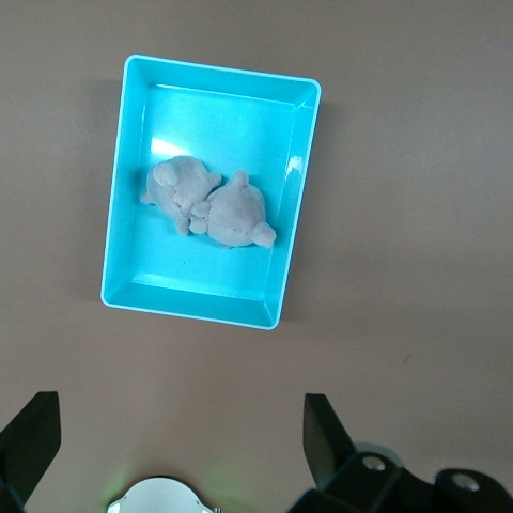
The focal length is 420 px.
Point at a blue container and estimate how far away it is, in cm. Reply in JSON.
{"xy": [236, 120], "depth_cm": 60.5}
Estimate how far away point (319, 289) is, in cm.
64.9
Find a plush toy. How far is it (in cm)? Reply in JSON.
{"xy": [179, 182], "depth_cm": 55.1}
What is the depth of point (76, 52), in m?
0.592
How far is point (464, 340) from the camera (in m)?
0.659
